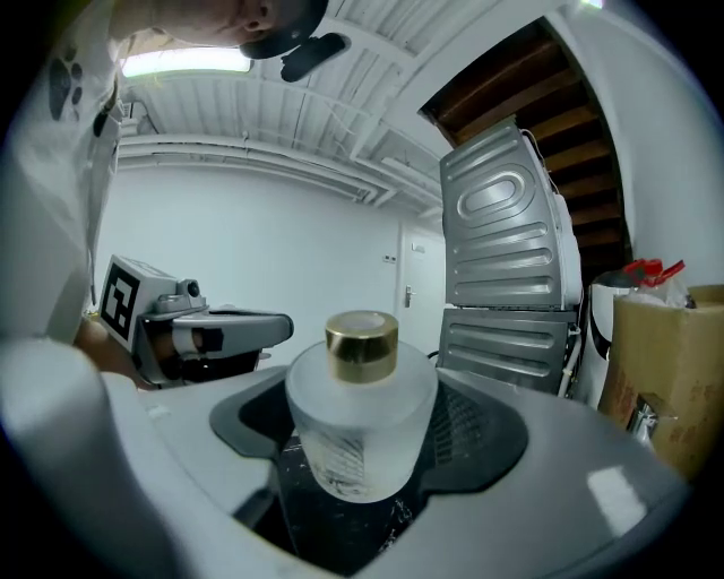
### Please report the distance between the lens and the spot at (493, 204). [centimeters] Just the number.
55

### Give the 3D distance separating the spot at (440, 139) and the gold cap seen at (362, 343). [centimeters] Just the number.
186

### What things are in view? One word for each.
bottle, box, bag, door, person, light, pipes

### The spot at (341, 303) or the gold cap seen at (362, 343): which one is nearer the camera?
gold cap seen at (362, 343)

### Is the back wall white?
Yes, the back wall is white.

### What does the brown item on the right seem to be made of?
Cardboard

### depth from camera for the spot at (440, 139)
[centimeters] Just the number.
117

